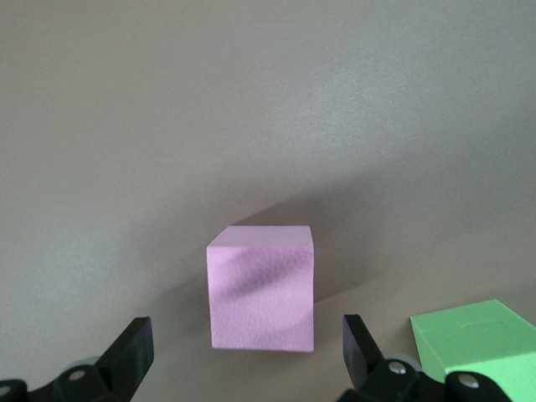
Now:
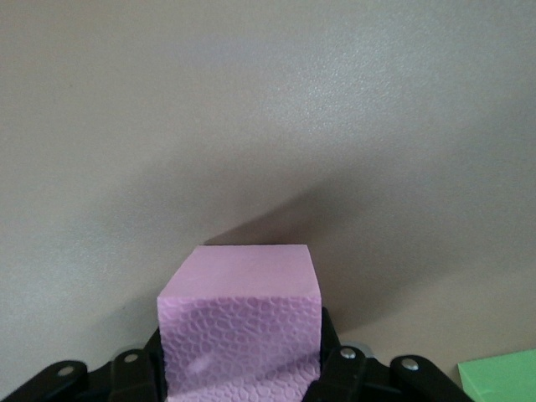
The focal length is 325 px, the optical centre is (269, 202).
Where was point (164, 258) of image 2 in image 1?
[205, 237]
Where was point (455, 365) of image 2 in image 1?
[408, 317]
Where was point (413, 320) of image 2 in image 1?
[379, 284]
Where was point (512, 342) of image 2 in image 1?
[448, 301]
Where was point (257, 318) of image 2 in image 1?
[271, 262]
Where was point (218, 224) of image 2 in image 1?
[244, 213]
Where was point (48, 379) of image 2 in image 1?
on the gripper
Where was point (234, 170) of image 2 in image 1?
[256, 176]
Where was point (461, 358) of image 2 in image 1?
[413, 312]
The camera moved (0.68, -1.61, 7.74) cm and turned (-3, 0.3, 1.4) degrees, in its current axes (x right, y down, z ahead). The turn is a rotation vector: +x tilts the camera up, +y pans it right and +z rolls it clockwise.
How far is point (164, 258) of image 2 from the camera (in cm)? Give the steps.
Match in image 1: (205, 237)
Lens distortion: small
Corrected for the turn = (205, 237) rotated by (3, -0.3, -1.4) degrees = (204, 221)
Disparity in x = 204 - 164 = 40 px
Pixels from centre = 204 - 269 = -65 px
Depth = (focal length · move right - pixels from centre · move ahead) / disparity = (325 · 0.68 - (-65) · 7.74) / 40 = (221 - (-503.1)) / 40 = 724.1 / 40 = 18.1 cm
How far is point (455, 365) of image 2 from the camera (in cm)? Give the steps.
Match in image 1: (408, 317)
Lens distortion: small
Corrected for the turn = (408, 317) rotated by (3, -0.3, -1.4) degrees = (406, 295)
Disparity in y = 295 - 365 = -70 px
Pixels from centre = 295 - 202 = 93 px
Depth = (focal length · move down - pixels from centre · move ahead) / disparity = (325 · (-1.61) - 93 · 7.74) / (-70) = (-523.25 - 719.82) / (-70) = -1243.07 / (-70) = 17.8 cm
